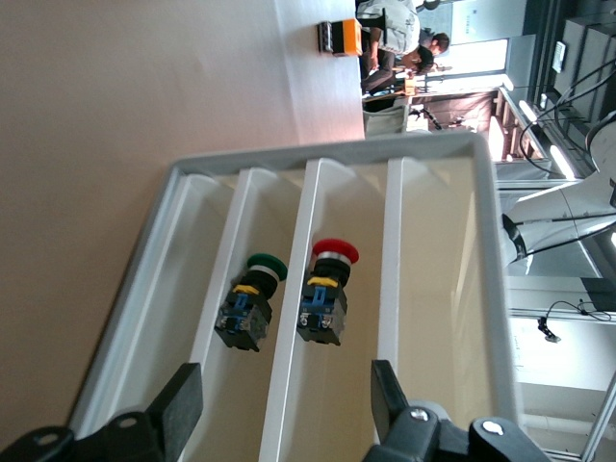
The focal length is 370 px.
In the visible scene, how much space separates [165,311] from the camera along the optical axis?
0.315 metres

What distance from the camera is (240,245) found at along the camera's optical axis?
30.2 cm

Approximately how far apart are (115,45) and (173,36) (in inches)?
3.32

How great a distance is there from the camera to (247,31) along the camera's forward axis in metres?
0.516

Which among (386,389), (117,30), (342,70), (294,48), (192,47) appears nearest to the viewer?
(386,389)

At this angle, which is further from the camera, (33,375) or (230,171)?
(230,171)

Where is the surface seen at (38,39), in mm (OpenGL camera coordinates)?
(-176, 126, -239)

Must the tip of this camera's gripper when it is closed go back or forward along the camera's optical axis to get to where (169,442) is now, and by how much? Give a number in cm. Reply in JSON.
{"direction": "back", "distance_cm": 4.4}

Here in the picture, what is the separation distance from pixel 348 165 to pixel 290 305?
0.130 m

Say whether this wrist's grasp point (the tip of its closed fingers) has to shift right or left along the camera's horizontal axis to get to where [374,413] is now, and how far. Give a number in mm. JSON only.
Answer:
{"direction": "right", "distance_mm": 35}

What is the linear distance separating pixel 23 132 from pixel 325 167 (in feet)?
0.673

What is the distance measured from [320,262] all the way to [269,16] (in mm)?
480

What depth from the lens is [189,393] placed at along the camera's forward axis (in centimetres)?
14.0

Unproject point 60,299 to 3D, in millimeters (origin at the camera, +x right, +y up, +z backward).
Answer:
(-172, -44, -253)

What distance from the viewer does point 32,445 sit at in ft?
0.324

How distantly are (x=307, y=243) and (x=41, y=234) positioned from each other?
176 millimetres

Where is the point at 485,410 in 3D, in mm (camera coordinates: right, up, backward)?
(96, -97, -204)

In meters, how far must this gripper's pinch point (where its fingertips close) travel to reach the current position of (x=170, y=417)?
0.055

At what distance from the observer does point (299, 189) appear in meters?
0.335

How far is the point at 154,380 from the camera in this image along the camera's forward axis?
302 millimetres

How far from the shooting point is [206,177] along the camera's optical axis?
0.344 meters

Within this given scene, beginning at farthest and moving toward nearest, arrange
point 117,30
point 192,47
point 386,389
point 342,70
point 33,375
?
point 342,70, point 192,47, point 117,30, point 33,375, point 386,389

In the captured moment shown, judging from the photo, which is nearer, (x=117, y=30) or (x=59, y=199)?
(x=59, y=199)

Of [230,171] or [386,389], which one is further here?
[230,171]

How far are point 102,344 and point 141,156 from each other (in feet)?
0.521

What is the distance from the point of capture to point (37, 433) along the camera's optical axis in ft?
0.333

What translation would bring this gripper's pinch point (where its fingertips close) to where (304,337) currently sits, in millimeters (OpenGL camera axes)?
(6, -10, -99)
